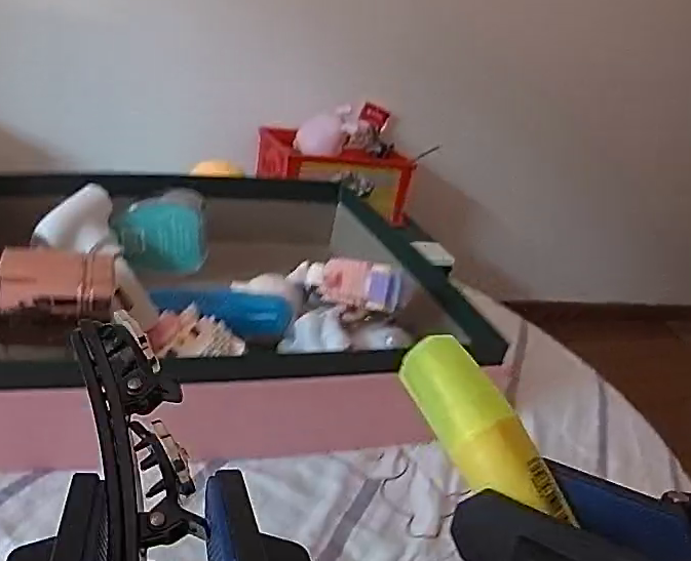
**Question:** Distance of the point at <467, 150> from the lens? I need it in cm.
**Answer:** 180.1

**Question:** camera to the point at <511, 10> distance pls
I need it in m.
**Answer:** 1.659

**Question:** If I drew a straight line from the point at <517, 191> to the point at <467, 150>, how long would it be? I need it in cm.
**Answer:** 25.7

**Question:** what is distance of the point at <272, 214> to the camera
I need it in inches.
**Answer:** 19.6

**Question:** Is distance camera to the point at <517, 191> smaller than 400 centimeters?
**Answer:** Yes

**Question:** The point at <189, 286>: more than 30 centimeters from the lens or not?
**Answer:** Yes

